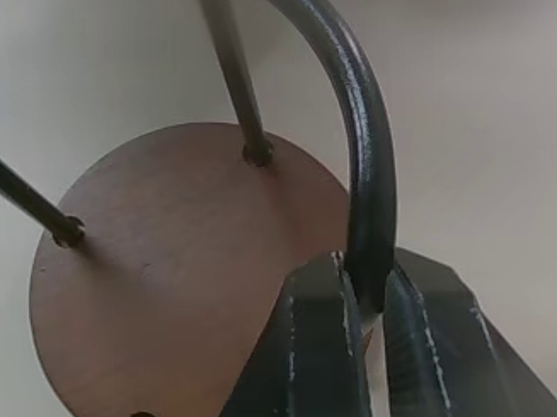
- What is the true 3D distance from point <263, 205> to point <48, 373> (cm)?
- roughly 7.6 cm
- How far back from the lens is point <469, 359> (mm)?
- Its depth is about 68 mm.
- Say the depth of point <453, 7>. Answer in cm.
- Maybe 23.7 cm.
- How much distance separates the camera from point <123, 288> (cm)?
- About 18.7 cm from the camera.
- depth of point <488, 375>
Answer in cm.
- About 6.7 cm from the camera.
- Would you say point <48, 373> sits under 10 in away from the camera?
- Yes.
